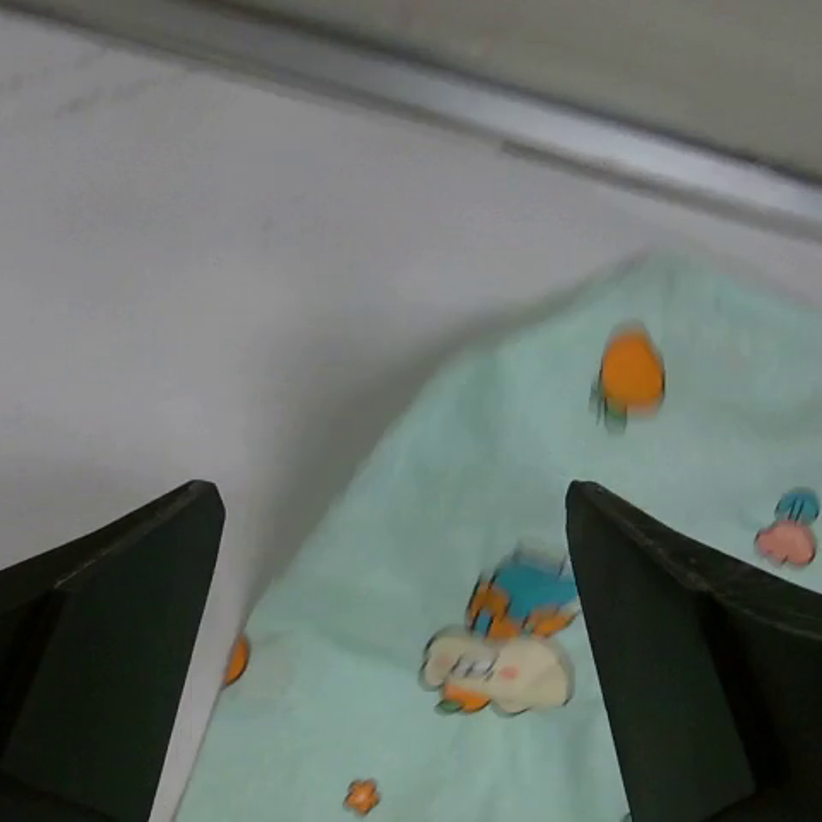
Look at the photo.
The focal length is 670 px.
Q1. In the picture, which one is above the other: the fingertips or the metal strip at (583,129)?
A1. the metal strip at (583,129)

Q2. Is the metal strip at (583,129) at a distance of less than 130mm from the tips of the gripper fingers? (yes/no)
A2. no

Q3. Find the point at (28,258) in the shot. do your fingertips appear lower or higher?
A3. lower

